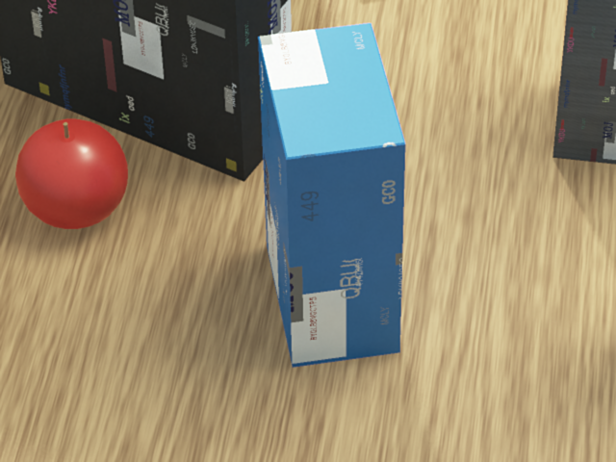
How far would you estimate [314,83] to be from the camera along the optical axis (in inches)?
43.35

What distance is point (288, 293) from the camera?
1.146 metres

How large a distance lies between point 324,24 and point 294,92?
0.286 m

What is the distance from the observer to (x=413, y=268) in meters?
1.230

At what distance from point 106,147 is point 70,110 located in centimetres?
10.4

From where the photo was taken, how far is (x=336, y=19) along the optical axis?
4.521 ft

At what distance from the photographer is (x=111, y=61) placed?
126.9cm

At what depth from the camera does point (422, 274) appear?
1.226 meters

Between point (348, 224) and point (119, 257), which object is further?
point (119, 257)

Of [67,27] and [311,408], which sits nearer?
[311,408]

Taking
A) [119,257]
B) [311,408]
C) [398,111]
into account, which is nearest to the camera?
[311,408]

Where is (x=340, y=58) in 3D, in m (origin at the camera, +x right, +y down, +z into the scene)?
(0.017, -0.089, 1.114)

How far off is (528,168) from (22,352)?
1.047 feet

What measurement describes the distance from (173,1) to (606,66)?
24.8 centimetres

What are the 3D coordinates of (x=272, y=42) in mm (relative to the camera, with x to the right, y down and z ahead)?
(-18, -97, 1123)

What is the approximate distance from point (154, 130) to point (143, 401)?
7.74 inches

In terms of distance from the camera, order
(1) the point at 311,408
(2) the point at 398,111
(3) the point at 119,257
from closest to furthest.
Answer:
(1) the point at 311,408
(3) the point at 119,257
(2) the point at 398,111

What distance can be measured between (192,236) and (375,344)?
0.139 meters

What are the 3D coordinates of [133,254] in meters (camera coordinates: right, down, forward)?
(-0.100, 0.013, 1.240)

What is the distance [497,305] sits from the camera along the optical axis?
1210 mm

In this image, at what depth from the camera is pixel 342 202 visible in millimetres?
1093

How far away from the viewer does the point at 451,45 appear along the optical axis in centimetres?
135.9
